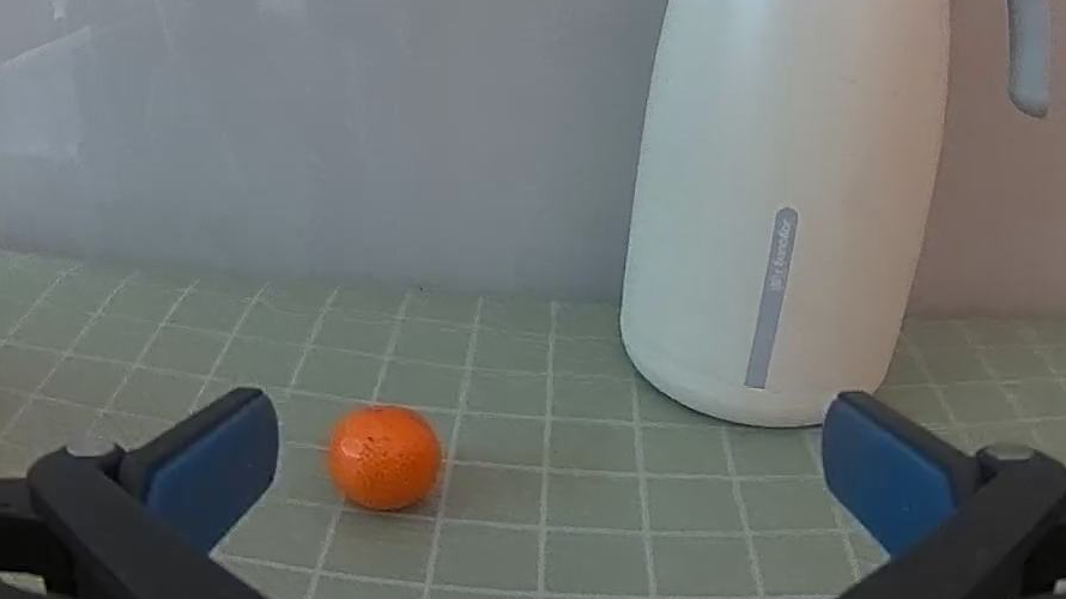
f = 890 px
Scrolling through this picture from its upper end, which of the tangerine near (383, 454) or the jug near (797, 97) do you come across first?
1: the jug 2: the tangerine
1
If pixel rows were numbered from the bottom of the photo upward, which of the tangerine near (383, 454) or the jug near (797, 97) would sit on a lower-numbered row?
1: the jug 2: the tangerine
2
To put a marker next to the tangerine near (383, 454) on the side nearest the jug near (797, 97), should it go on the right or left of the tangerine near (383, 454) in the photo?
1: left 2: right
2
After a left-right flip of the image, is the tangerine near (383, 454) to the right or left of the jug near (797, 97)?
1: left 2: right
2
